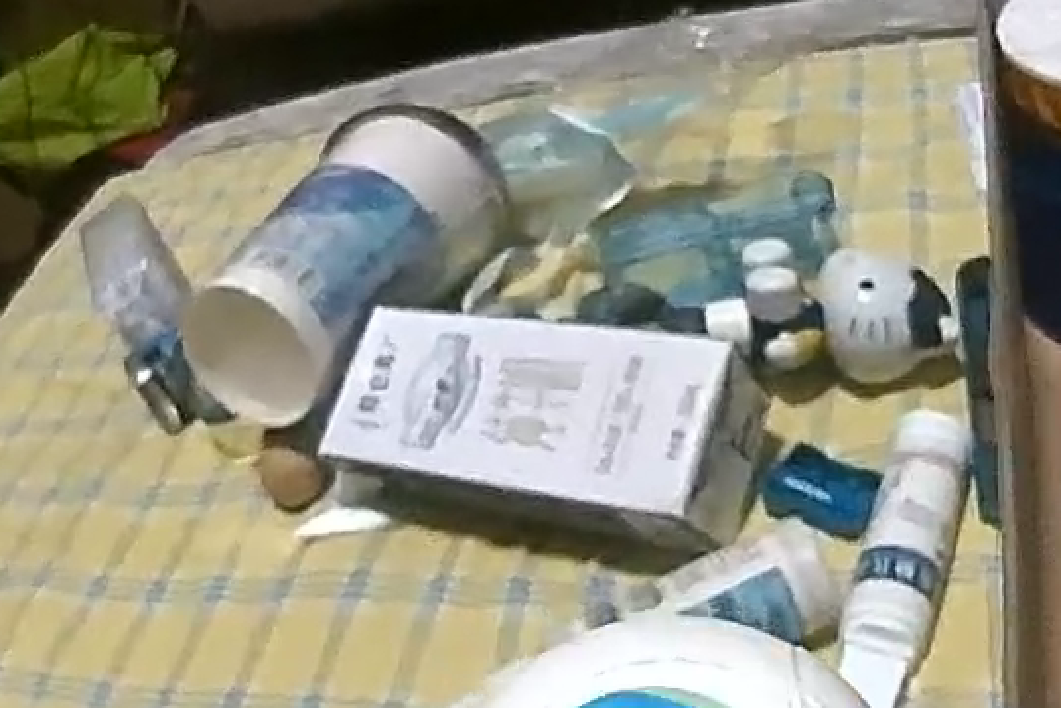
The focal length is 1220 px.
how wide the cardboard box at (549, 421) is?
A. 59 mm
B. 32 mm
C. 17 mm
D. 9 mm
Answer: A
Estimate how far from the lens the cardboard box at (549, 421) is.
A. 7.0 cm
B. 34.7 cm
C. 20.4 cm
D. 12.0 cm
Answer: B
